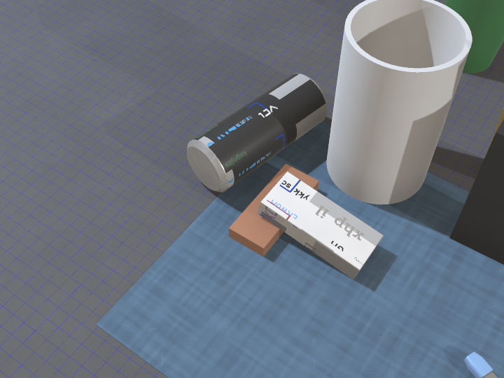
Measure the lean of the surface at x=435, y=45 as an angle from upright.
About 0 deg
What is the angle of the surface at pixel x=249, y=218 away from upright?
About 90 deg
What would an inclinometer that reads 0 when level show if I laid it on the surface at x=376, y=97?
About 90 deg
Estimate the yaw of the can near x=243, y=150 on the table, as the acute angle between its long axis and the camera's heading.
About 46 deg
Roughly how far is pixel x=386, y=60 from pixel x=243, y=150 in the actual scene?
About 14.5 centimetres
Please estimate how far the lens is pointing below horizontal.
About 51 deg
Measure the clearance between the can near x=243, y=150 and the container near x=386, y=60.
About 1.6 centimetres
